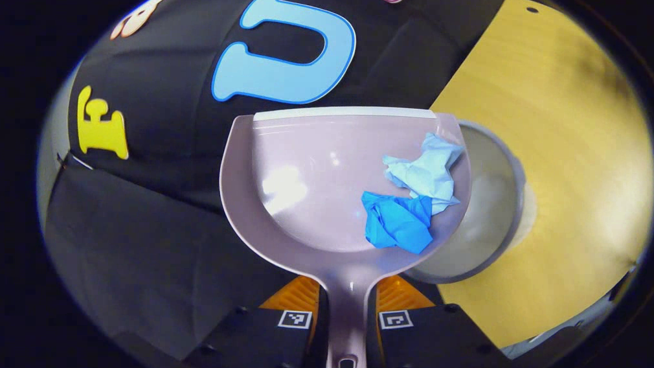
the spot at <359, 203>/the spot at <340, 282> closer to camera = spot at <340, 282>
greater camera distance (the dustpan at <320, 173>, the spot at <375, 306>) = dustpan at <320, 173>
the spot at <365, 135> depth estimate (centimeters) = 14.6
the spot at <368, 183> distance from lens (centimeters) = 14.5
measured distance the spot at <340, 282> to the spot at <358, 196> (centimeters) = 6.8
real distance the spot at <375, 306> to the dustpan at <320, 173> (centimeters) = 10.6
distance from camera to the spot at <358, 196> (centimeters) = 14.5
